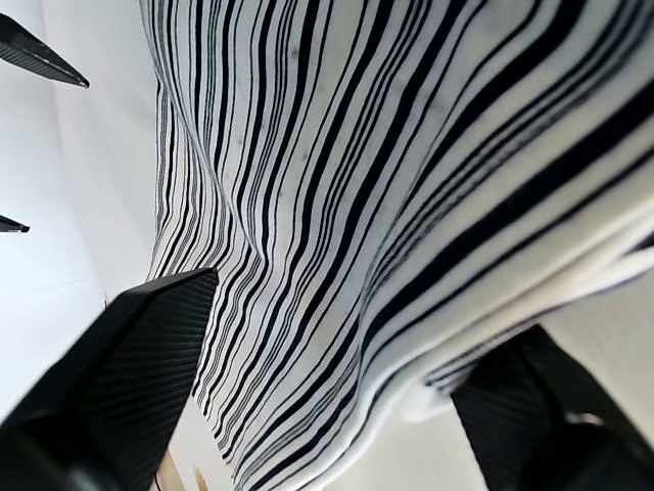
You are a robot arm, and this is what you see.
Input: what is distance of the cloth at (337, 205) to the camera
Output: 10.6 centimeters
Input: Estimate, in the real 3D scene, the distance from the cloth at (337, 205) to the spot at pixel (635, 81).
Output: 7.5 centimeters
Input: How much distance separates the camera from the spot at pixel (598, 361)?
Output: 7.9 centimeters
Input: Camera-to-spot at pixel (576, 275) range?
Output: 6.1 centimeters
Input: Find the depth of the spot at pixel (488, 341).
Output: 6.8 centimeters
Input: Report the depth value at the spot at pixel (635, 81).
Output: 5.8 centimeters
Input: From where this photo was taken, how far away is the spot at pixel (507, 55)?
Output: 7.2 centimeters
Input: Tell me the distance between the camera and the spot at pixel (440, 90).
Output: 8.5 centimeters
